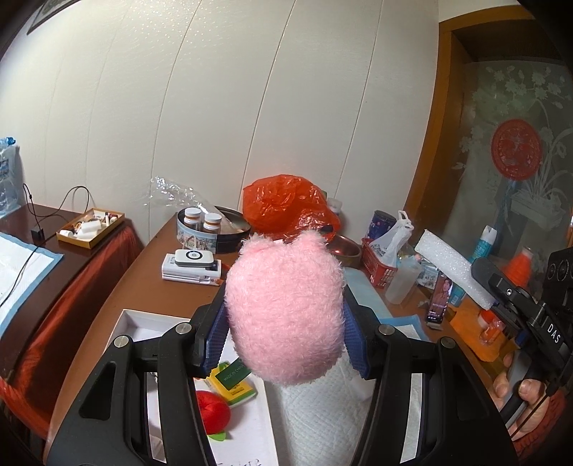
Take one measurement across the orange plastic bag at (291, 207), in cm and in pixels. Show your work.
True span ≈ 29.4 cm
Endpoints: (242, 207), (330, 208)
Apparent span = √((330 − 242)² + (208 − 207)²) = 88 px
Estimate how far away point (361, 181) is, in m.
0.914
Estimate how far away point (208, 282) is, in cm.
50.5
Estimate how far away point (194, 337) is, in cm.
7.1
